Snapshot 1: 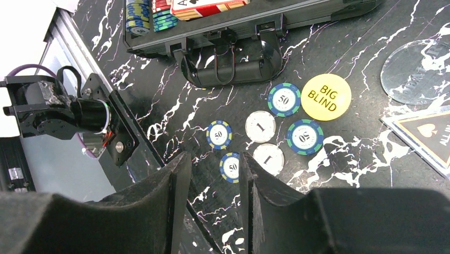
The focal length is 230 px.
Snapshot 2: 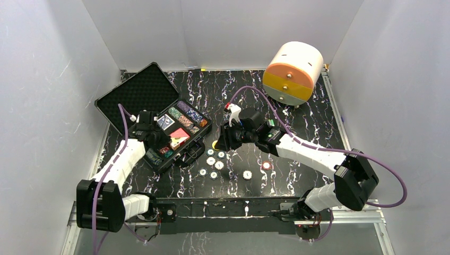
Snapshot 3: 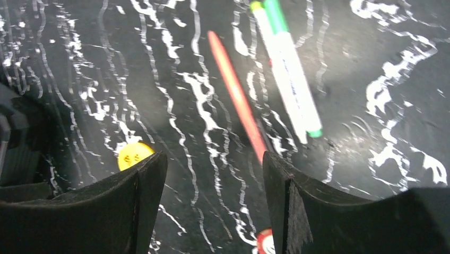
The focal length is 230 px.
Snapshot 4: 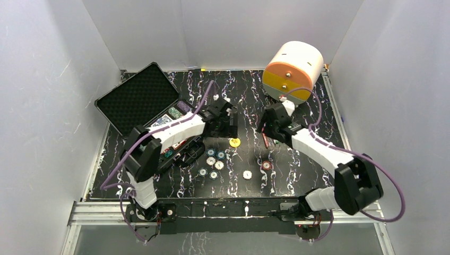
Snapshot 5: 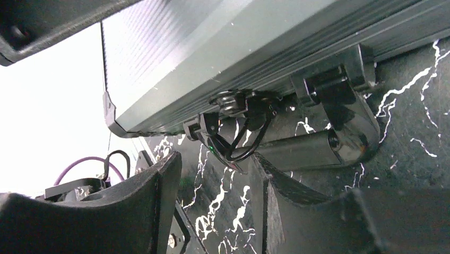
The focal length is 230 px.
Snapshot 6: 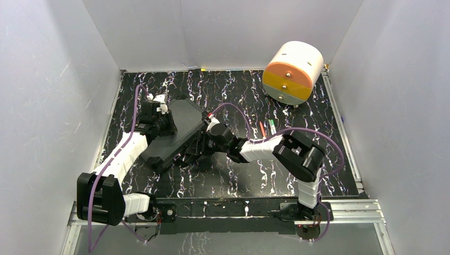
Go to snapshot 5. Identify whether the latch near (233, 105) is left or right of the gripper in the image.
Compared with the jaws, the latch near (233, 105) is off to the right.

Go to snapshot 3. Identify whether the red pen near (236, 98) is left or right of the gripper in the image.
The lateral correction needed for the red pen near (236, 98) is to the right.

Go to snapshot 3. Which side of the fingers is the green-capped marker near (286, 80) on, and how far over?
The left-right offset of the green-capped marker near (286, 80) with respect to the end effector is 6.2 cm to the right.

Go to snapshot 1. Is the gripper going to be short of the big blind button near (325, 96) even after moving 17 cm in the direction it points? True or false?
False.

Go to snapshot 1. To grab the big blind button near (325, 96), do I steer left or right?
To bring the tool in line with the big blind button near (325, 96), nudge it right.

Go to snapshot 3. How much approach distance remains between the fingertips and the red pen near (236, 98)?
Along the gripper's pointing direction, the red pen near (236, 98) lies ahead of the fingertips by 7.6 cm.

